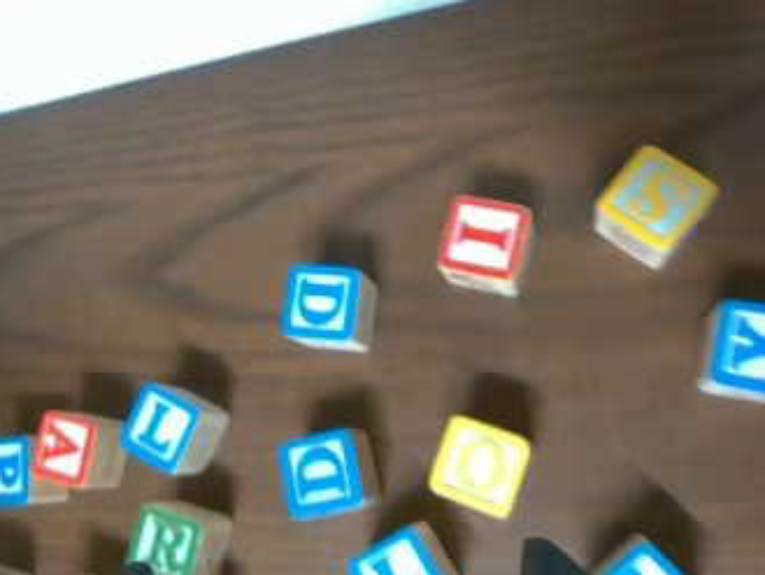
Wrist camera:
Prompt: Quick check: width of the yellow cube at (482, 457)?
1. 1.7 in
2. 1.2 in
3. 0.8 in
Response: 2

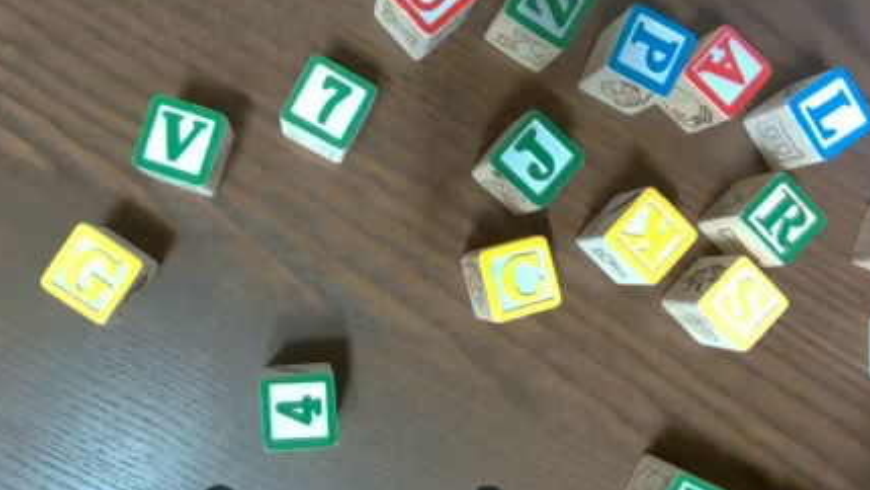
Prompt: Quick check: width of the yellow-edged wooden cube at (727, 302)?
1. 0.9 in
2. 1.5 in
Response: 2

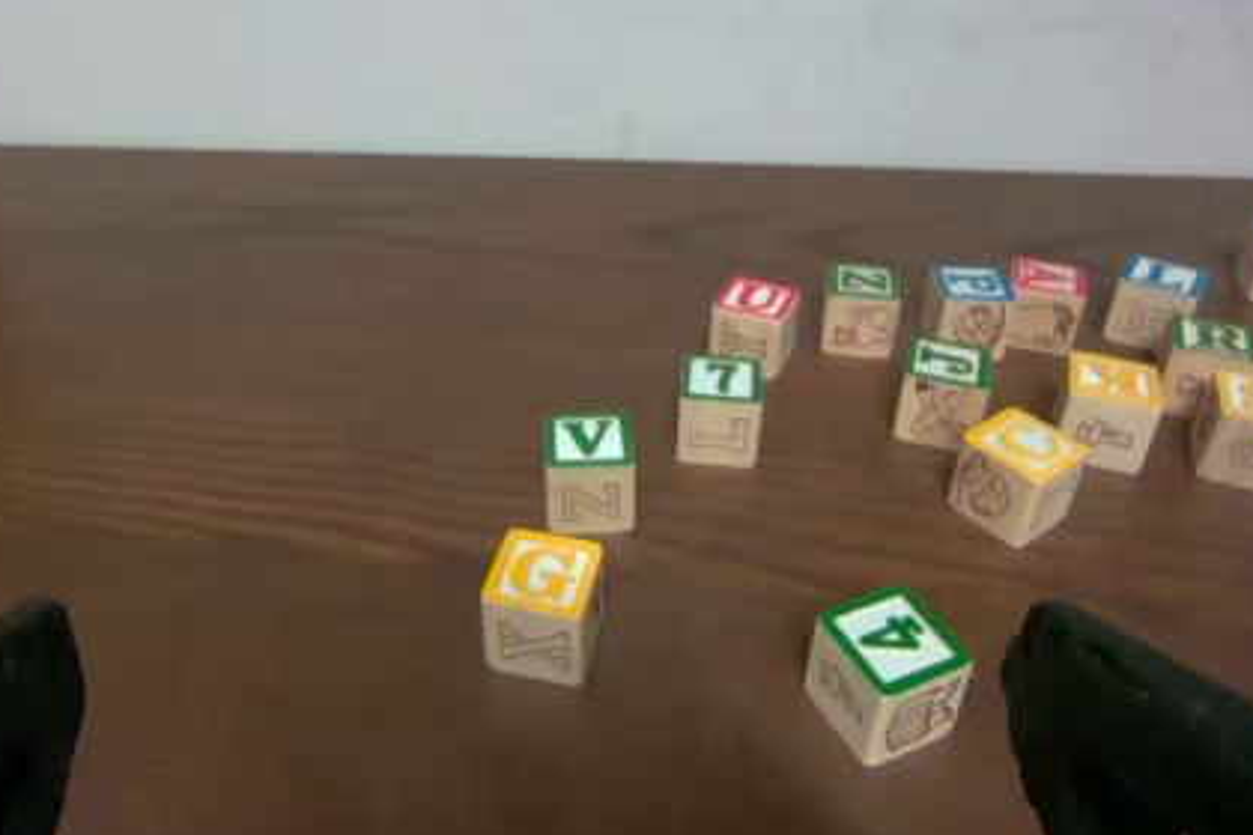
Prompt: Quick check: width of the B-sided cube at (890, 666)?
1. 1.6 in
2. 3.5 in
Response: 1

